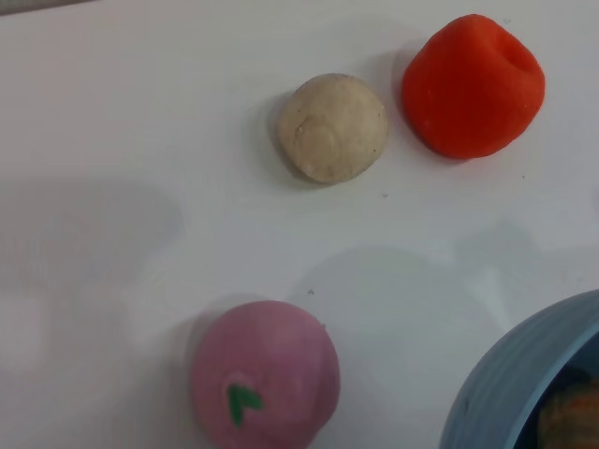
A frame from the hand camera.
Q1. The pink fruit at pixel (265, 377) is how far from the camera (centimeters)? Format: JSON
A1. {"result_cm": 21.9}

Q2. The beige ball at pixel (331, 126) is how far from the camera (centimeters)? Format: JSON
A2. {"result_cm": 28.4}

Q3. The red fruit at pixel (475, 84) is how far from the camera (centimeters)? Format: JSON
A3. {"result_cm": 31.9}

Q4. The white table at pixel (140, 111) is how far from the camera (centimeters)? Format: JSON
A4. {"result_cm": 29.8}

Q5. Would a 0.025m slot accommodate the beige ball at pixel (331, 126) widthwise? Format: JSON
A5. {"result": false}

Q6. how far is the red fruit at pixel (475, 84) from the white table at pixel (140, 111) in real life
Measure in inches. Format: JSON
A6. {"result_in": 7.2}

